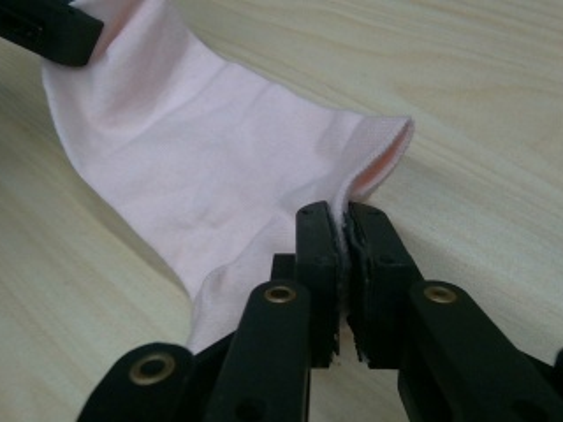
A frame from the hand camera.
Input: Checking: how far is point column 495, row 240 from my camera right now?
Output: From where the picture was taken, point column 495, row 240 is about 12.4 centimeters away.
Input: Checking: how far is point column 245, row 90 from my camera right now?
Output: The distance from the camera to point column 245, row 90 comes out to 17.0 centimeters.
Input: If you measured from the camera, would point column 305, row 382 or point column 394, row 159 be closer?
Output: The nearer to the camera, of point column 305, row 382 and point column 394, row 159, is point column 305, row 382.
Input: What's nearer the camera in this picture, point column 231, row 109 or point column 386, row 389?
Output: From the camera's viewpoint, the closer of point column 231, row 109 and point column 386, row 389 is point column 386, row 389.
Input: Checking: how far is point column 234, row 76 from my camera right now?
Output: The z-distance from the camera to point column 234, row 76 is 17.5 centimeters.
Input: Determine the distance from point column 495, row 240 to point column 394, row 159.
Output: From point column 495, row 240 to point column 394, row 159 it is 5.0 centimeters.
